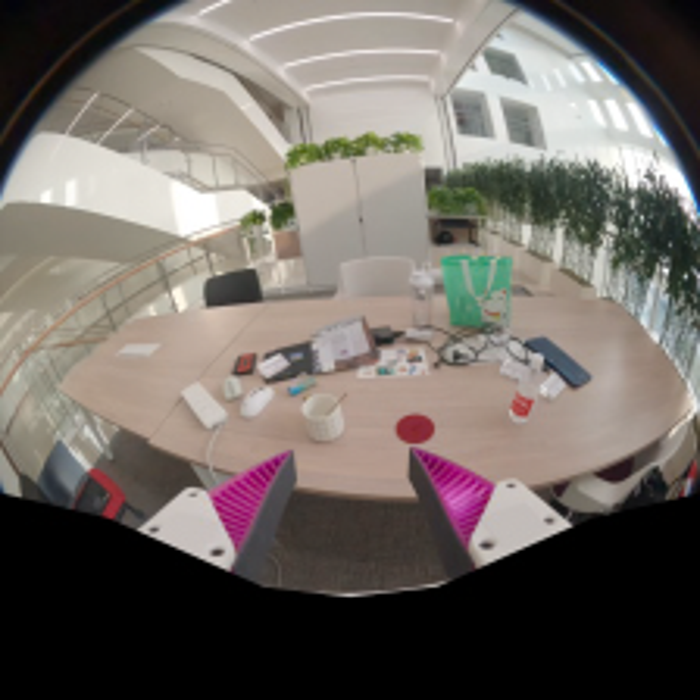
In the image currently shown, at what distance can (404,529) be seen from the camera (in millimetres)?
1167

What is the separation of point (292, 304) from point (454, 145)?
241.45 inches

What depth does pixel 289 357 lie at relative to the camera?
0.886 m

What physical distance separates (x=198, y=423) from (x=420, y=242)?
299.5 centimetres

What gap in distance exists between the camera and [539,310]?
1.014 metres

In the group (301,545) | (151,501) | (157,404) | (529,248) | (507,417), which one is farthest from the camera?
(529,248)

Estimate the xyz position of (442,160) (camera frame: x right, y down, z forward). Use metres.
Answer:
(2.153, -4.466, 5.085)

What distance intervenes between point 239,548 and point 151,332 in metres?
1.763

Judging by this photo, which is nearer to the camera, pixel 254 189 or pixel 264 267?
pixel 264 267

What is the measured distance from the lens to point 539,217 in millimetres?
2738

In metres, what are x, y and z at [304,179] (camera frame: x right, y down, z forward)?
(-0.545, -1.955, 2.695)

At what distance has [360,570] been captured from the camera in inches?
39.18

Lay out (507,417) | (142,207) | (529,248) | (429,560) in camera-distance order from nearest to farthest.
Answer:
(507,417)
(429,560)
(142,207)
(529,248)

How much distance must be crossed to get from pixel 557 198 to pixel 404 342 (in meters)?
3.215

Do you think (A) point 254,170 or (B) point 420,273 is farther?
(A) point 254,170

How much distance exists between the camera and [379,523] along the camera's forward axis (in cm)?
122.3

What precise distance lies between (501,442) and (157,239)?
439.9 centimetres

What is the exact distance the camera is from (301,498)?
4.616 feet

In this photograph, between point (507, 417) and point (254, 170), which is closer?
point (507, 417)

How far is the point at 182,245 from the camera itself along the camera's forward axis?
11.288 feet

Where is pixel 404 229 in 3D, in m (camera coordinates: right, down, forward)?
(0.613, -1.376, 2.916)

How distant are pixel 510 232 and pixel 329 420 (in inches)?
178.96

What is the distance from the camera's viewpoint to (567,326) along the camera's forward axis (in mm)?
872
